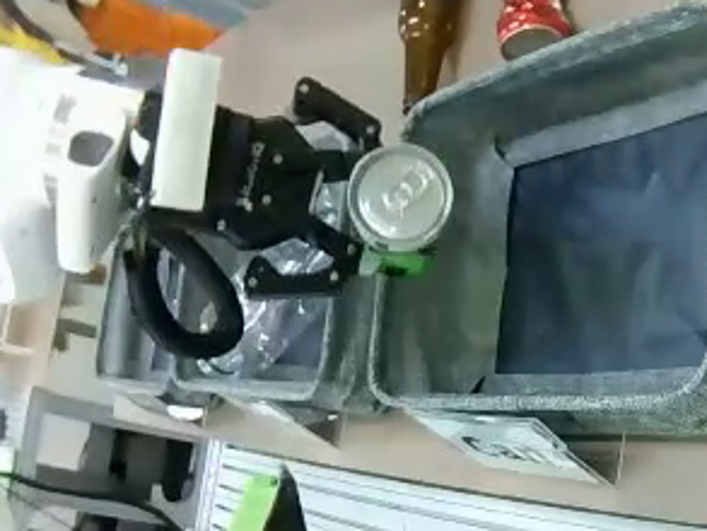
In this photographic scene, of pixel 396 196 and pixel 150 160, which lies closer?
pixel 150 160

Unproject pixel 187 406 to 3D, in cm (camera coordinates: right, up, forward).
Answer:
(-19.9, -16.4, 101.8)

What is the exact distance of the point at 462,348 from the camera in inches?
25.39

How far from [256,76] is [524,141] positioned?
2.015ft

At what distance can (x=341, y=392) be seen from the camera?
2.287ft

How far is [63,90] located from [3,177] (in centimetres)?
6.1

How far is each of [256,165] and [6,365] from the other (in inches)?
95.38

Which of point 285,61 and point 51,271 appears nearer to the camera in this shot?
point 51,271

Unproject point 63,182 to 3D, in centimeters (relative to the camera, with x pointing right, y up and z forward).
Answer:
(-15.7, 4.4, 45.6)

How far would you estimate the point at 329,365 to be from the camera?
683 millimetres

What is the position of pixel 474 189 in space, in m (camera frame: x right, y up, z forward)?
(0.093, 0.059, 0.676)

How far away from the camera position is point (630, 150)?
564mm

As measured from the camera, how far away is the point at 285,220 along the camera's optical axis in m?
0.51

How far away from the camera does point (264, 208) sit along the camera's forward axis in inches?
20.01

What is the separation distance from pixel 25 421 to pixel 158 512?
21.59 inches

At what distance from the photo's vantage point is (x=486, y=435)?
54.6cm

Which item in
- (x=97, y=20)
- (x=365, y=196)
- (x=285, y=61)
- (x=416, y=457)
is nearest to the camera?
(x=365, y=196)

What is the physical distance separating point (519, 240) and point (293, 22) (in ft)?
2.00

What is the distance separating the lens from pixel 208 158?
47.2 centimetres

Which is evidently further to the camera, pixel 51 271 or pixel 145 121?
pixel 51 271

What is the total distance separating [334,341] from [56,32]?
249.0 centimetres

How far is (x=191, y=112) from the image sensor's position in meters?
0.42

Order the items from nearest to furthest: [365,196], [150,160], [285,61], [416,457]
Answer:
[150,160], [365,196], [416,457], [285,61]
